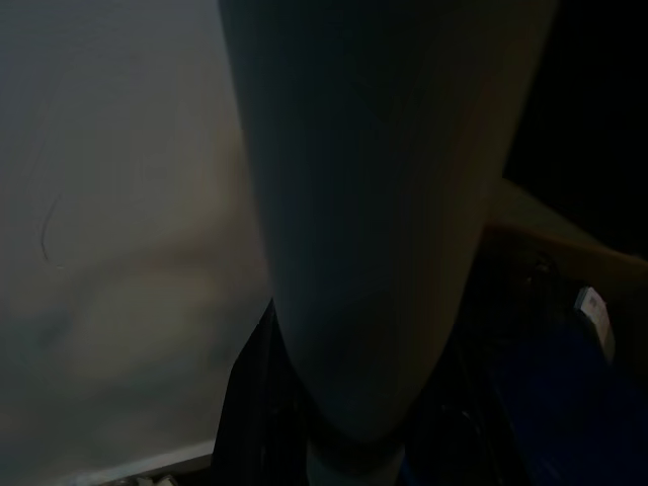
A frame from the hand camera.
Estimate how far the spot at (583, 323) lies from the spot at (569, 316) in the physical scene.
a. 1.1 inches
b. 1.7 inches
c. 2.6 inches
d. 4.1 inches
a
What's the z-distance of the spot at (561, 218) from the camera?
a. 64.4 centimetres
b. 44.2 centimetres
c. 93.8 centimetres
c
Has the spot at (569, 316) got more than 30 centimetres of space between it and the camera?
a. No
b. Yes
b
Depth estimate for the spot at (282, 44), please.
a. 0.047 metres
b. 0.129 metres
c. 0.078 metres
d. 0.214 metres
a
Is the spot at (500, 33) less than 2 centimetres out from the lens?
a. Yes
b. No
b
